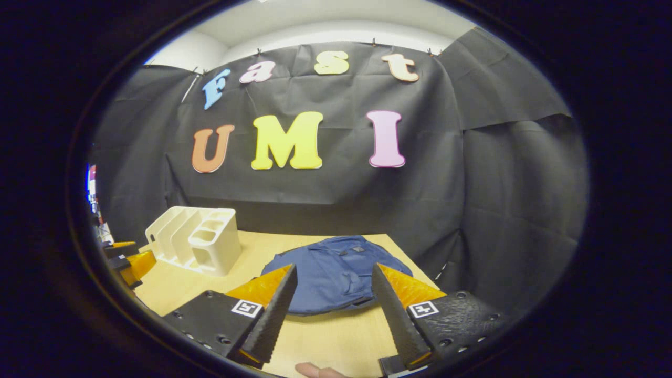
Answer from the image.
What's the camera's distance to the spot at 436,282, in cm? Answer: 78.4 cm
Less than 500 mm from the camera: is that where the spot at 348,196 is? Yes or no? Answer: no
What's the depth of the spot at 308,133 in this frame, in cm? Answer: 71.8 cm
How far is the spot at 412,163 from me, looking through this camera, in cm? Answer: 69.9 cm
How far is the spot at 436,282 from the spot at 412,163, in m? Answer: 0.770 m
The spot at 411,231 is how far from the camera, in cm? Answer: 76.5 cm
